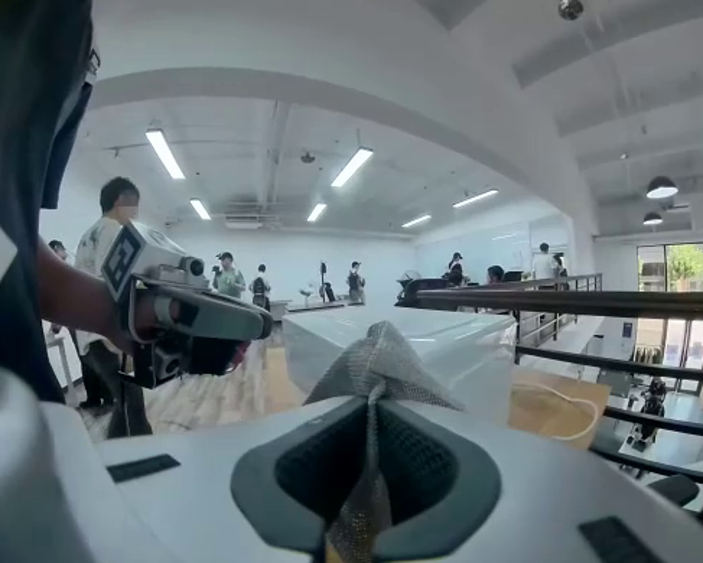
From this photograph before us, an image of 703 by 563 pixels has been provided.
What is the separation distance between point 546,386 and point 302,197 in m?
5.61

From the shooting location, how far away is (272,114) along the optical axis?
8.183ft

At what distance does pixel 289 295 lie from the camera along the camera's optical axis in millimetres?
5409

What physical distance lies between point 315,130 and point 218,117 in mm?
1397

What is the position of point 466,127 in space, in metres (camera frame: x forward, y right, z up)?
(1.364, 0.869, 1.222)

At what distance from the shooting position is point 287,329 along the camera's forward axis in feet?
1.65

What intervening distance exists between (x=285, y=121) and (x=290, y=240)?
10.434 feet

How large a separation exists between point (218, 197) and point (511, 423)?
19.362 feet

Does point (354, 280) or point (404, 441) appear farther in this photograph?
point (354, 280)

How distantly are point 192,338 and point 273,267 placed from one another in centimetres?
553.9

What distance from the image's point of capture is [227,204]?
5005 millimetres

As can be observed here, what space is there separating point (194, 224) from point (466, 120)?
20.243 feet

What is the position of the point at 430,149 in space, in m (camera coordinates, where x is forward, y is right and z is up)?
(3.368, 1.349, 2.358)

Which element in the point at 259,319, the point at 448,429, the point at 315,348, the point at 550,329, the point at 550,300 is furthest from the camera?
the point at 550,329

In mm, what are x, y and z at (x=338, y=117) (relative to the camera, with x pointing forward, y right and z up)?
(2750, -237, 2356)

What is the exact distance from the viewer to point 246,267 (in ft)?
17.48

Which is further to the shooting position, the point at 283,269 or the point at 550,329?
the point at 283,269

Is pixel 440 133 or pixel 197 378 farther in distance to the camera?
pixel 197 378

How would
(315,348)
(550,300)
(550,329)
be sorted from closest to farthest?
(315,348), (550,300), (550,329)

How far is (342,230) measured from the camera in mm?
5775

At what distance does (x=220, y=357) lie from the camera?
8.20 inches

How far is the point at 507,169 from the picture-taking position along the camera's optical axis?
5.749ft

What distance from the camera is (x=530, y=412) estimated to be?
1.232 ft
